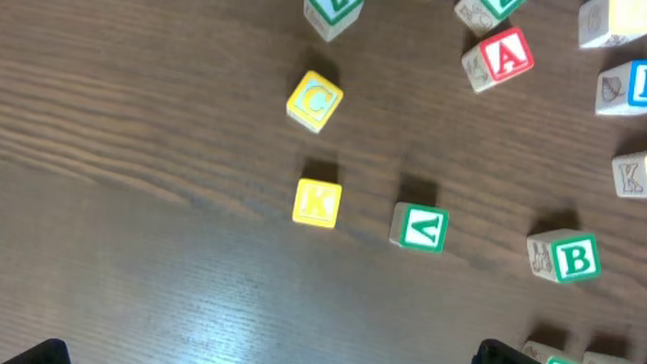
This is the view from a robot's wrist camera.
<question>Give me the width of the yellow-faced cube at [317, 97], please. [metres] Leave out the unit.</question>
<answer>0.029</answer>
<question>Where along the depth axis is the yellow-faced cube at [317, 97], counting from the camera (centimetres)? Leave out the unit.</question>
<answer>28.4</answer>
